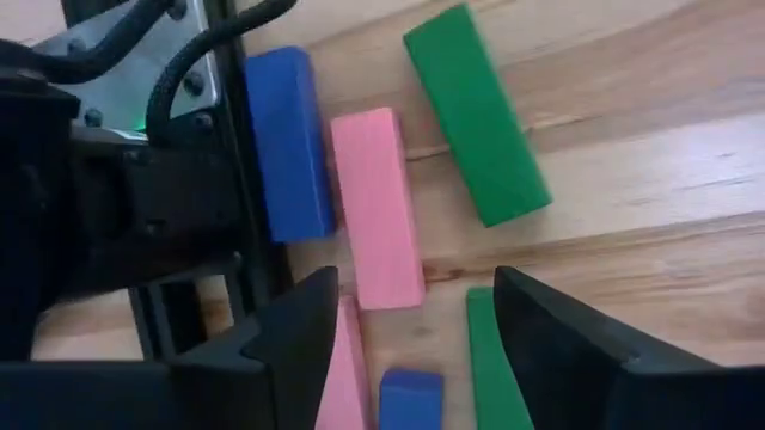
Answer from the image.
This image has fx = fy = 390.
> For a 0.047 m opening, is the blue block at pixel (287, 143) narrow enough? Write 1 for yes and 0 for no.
1
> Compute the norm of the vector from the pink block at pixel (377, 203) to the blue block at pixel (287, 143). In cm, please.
4 cm
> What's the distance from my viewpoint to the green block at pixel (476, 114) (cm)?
15 cm
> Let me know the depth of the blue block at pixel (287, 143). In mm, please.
161 mm
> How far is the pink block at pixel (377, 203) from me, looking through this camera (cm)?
16 cm
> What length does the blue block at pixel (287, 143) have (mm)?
80 mm
